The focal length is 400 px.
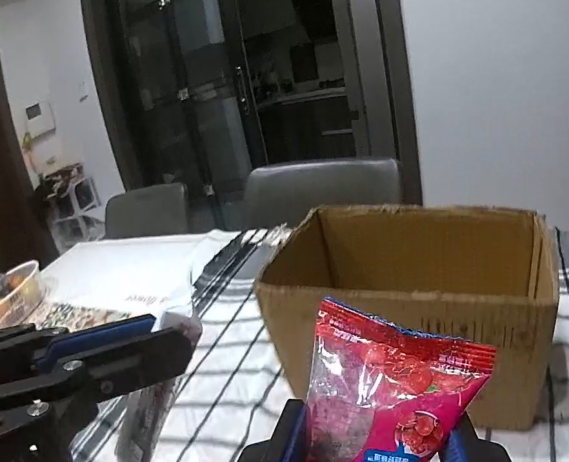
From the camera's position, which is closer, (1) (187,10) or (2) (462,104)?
(2) (462,104)

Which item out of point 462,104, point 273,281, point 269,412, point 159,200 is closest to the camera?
point 273,281

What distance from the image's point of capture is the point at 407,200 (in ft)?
4.898

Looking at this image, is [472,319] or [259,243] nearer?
[472,319]

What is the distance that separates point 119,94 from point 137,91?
13.2 cm

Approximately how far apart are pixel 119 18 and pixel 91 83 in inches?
14.71

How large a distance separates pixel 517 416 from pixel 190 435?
32.8 centimetres

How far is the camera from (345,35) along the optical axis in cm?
154.6

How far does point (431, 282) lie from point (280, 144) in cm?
352.3

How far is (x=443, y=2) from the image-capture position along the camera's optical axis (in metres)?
1.099

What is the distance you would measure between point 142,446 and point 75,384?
0.060 meters

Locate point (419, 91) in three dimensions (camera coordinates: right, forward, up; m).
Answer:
(0.440, 1.280, 0.504)

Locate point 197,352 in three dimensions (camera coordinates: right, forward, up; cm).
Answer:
(-12.2, 51.4, -15.8)

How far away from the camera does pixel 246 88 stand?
167.3cm

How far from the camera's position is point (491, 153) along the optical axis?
1.251 m

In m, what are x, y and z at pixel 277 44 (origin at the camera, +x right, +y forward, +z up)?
(-0.153, 3.739, 1.888)

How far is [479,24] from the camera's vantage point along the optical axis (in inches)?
42.45

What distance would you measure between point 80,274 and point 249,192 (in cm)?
49.4

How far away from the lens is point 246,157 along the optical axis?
1862 mm

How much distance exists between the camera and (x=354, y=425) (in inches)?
3.95

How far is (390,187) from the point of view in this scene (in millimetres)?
742

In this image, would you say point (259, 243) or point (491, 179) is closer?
point (259, 243)

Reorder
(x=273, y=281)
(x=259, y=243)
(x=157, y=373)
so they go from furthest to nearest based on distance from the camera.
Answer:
(x=259, y=243) → (x=273, y=281) → (x=157, y=373)
